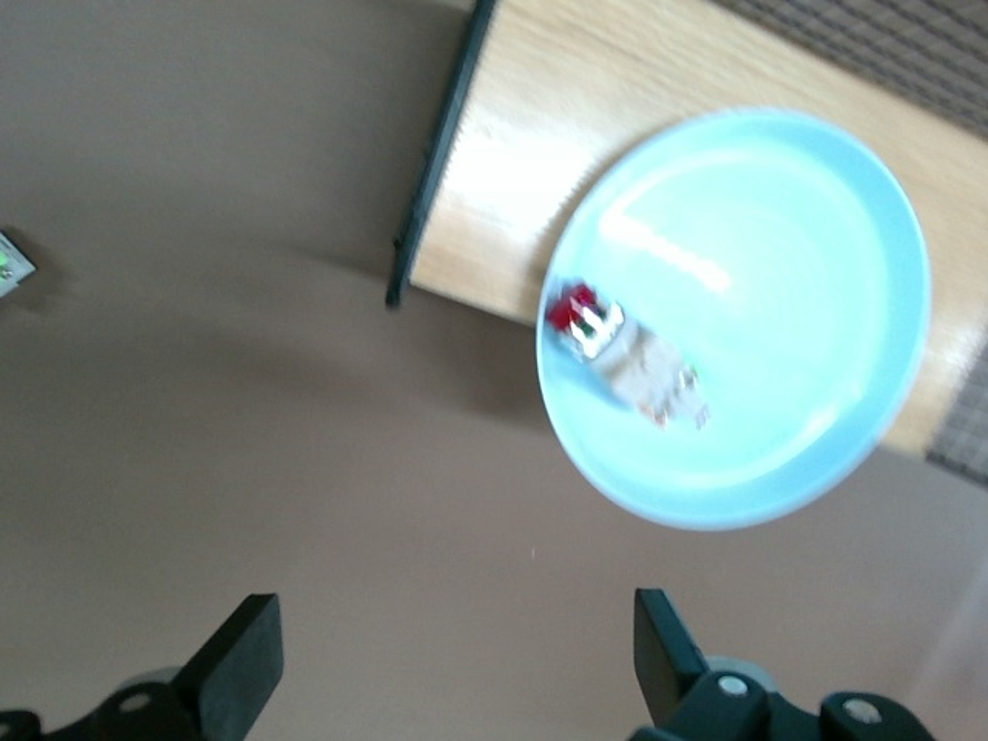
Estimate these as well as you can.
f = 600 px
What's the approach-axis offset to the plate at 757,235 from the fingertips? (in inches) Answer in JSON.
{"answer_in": 4.6}
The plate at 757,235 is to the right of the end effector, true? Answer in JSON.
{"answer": true}
